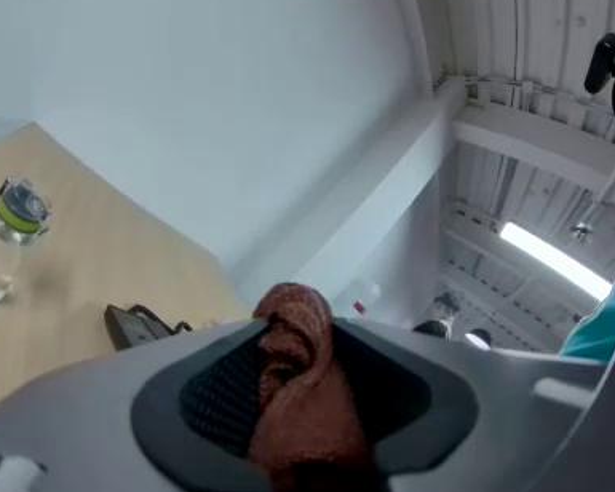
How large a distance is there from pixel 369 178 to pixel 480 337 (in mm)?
3909

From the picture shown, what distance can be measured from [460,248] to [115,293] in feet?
14.304

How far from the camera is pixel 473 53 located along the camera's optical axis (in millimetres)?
1167

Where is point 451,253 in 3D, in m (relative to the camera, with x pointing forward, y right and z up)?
(4.060, 2.566, -0.191)

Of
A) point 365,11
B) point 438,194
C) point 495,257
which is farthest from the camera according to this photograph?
point 495,257

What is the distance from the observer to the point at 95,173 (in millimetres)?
643

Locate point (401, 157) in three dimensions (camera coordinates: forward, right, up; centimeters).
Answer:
(134.3, 57.5, 51.8)

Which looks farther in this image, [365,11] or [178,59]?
[365,11]

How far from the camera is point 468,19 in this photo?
0.971 m

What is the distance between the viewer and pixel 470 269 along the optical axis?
4028 millimetres

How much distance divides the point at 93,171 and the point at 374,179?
53.86 inches

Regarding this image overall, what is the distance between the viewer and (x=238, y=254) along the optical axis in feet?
4.283

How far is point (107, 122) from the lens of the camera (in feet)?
1.942

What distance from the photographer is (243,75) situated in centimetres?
77.9

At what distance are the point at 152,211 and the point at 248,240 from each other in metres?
0.531

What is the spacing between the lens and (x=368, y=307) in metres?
1.888

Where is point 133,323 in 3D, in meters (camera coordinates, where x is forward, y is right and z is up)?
(0.338, -0.278, -0.136)

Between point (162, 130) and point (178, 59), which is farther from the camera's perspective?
point (162, 130)

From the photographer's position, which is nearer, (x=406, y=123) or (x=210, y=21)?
(x=210, y=21)

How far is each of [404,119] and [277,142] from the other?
987 millimetres

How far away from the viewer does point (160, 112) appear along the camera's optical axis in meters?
0.685

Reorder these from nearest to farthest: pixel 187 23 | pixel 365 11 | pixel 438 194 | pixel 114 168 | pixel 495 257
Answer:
pixel 187 23 → pixel 114 168 → pixel 365 11 → pixel 438 194 → pixel 495 257

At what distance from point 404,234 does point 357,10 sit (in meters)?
2.145
